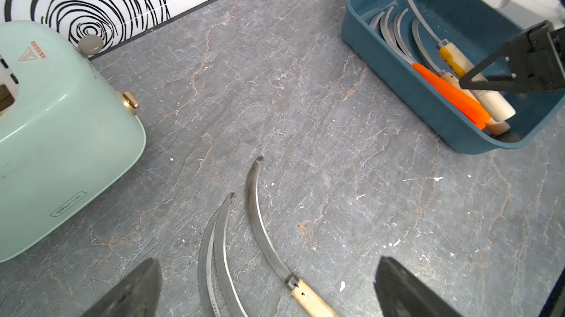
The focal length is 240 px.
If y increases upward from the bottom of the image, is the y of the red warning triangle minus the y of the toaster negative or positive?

positive

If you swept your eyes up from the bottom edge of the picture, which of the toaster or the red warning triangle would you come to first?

the toaster

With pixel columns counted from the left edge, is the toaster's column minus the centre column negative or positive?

negative

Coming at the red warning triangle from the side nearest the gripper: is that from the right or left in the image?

right

